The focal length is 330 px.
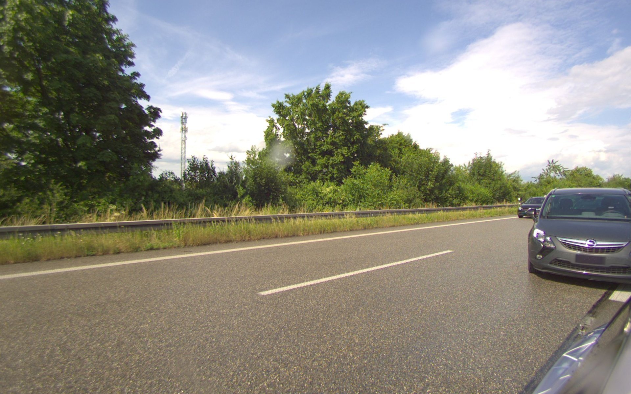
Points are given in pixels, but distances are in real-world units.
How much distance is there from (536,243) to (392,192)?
14.3 m

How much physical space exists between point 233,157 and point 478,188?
2417 cm

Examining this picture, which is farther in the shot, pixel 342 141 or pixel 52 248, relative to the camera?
pixel 342 141

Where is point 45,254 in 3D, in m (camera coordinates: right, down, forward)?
(-6.01, 1.34, 7.39)

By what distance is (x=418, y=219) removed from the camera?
57.0 feet

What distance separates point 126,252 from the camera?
8352 mm

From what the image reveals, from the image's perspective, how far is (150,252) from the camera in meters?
8.39

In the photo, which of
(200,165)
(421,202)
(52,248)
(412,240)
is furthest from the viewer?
(421,202)

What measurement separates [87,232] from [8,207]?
12.7ft

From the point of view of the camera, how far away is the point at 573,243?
538 centimetres

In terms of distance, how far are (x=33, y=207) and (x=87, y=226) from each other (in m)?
2.75

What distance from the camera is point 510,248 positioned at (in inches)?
352

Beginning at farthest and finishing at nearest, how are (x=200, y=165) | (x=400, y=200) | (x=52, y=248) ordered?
1. (x=400, y=200)
2. (x=200, y=165)
3. (x=52, y=248)

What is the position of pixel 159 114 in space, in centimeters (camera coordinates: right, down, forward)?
(-668, -335, 1439)

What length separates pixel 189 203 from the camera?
13397mm

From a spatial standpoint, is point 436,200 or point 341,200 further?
point 436,200

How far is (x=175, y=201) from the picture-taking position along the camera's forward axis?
488 inches

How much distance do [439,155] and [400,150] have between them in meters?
8.41

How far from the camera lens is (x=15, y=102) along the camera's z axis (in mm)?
12738

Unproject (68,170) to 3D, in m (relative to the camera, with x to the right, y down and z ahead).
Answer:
(-7.84, -0.70, 10.54)

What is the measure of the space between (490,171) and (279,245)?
99.8 ft

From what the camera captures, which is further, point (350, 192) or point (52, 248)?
point (350, 192)

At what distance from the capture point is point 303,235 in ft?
39.6
